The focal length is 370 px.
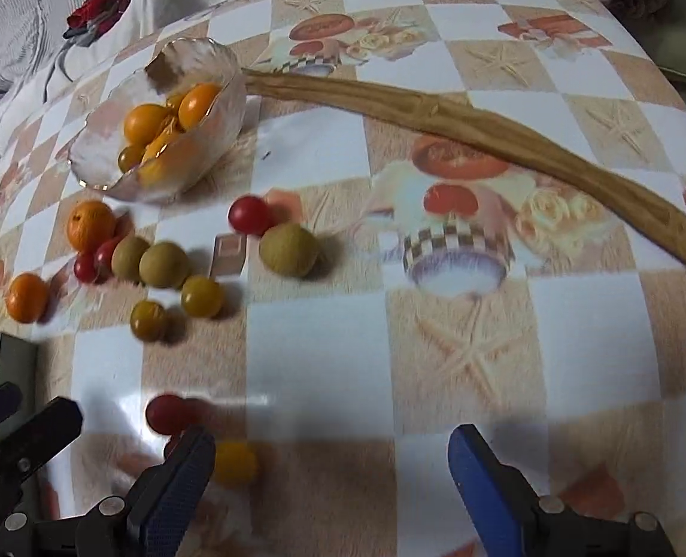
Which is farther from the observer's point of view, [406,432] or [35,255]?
[35,255]

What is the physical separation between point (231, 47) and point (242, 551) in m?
0.365

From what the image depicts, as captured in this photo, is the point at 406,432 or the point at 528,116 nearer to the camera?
the point at 406,432

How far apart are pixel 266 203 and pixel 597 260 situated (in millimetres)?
164

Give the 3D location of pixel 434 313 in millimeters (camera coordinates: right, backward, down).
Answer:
(39, -154, 14)

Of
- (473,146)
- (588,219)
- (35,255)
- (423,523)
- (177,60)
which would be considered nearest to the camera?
(423,523)

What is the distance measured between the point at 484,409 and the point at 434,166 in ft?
0.396

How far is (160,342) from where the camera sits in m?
0.177

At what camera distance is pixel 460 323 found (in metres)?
0.150

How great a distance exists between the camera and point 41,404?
183mm

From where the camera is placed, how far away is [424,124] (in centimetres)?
18.5

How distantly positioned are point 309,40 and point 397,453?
0.290 meters

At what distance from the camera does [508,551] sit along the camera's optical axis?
0.060 m

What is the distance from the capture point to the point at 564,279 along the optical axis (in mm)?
148

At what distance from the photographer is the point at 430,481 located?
0.129 m

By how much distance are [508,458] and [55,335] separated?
0.283m

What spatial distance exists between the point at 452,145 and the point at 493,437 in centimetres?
14.7

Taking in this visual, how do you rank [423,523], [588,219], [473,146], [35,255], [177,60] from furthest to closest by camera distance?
[35,255] → [177,60] → [473,146] → [588,219] → [423,523]

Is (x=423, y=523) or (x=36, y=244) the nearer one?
(x=423, y=523)

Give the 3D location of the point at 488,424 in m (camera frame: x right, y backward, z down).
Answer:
(0.060, -0.133, 0.057)

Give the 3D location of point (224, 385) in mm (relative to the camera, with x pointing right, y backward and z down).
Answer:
(-56, -161, 49)

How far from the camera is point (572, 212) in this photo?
6.24 inches

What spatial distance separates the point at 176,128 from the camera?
0.206m
